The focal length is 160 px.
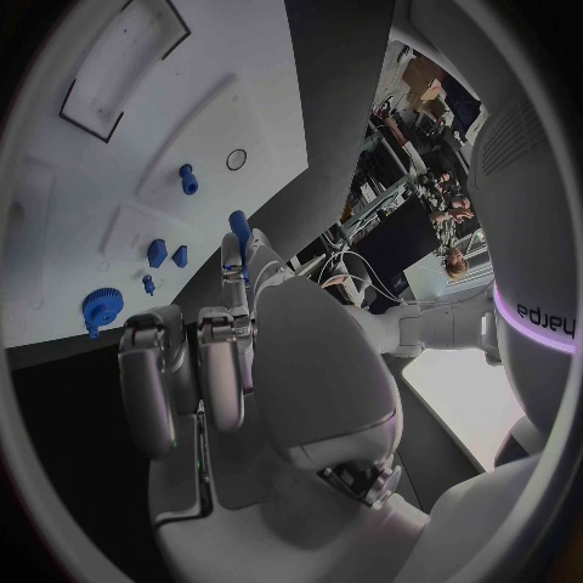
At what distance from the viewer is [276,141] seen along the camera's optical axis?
15.4cm

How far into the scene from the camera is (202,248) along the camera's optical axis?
0.23 m

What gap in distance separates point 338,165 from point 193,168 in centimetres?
27.2

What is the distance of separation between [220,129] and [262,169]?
7.9cm

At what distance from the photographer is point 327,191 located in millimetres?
354

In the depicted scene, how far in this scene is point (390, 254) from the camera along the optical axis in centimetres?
117.7

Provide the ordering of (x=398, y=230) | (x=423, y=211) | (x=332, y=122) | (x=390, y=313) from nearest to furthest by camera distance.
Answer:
(x=332, y=122) → (x=390, y=313) → (x=423, y=211) → (x=398, y=230)

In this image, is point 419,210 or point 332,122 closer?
point 332,122

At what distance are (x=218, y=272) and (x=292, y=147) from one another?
0.26 metres

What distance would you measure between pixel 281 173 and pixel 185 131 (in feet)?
0.47

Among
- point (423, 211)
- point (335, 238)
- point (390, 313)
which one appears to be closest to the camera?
point (390, 313)

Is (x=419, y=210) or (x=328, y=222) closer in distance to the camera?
(x=328, y=222)

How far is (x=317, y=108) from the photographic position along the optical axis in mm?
145

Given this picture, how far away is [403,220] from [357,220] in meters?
0.39

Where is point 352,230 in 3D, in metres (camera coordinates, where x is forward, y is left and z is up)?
(1.168, -0.501, 0.379)

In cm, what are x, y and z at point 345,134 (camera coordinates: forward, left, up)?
(20.9, -9.4, 20.4)

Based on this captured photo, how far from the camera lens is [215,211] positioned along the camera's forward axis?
0.19 m

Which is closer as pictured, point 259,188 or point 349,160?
point 259,188

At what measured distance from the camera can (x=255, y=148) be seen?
14.5cm

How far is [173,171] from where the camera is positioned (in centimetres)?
10.5

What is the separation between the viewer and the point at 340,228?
103.5 cm

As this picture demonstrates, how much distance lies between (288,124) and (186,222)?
146 mm

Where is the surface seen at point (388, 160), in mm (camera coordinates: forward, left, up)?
(1006, -803, 838)
